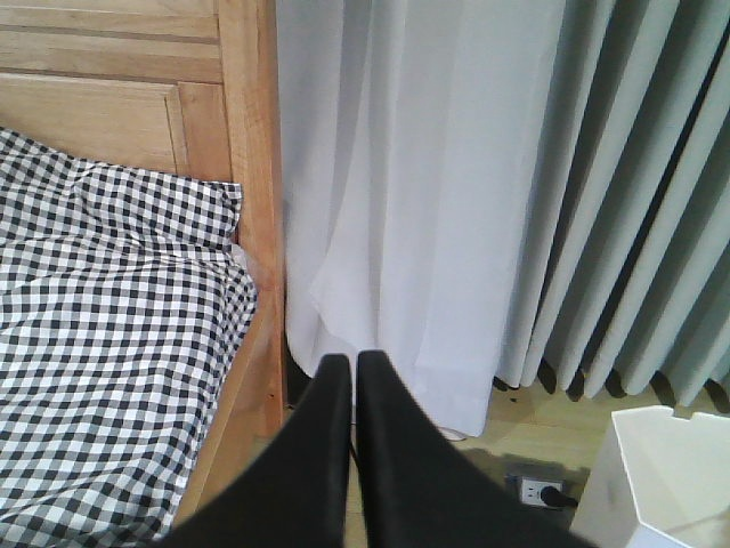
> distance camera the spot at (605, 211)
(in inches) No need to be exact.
Approximately 43 inches
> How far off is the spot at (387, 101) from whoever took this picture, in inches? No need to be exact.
Approximately 33 inches
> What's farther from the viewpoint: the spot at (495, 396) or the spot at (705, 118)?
The spot at (495, 396)
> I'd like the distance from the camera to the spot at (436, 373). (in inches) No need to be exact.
Approximately 43 inches
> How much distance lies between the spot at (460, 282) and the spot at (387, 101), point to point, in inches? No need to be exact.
Approximately 14 inches
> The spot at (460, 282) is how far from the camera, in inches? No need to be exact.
Approximately 40 inches
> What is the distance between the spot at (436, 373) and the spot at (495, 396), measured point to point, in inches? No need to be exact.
Approximately 13 inches
